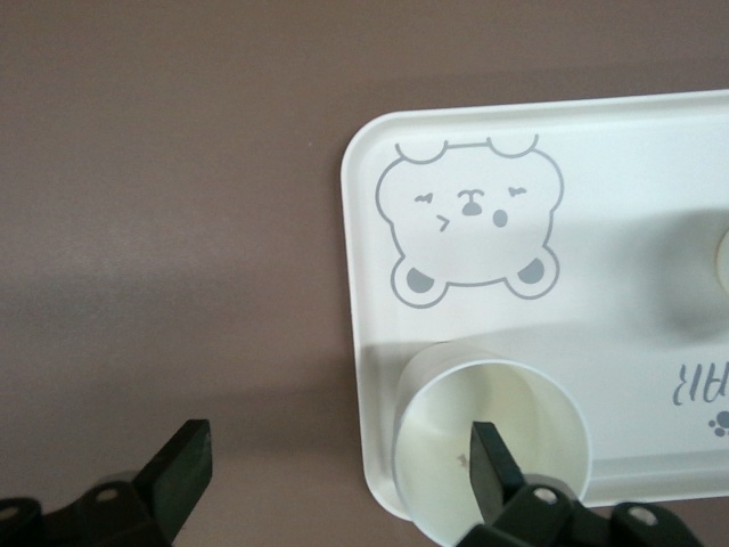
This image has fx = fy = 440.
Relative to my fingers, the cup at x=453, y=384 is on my right.
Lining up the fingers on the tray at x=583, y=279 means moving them 13 cm right and 5 cm up.
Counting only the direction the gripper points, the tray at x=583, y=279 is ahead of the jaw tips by 9 cm.
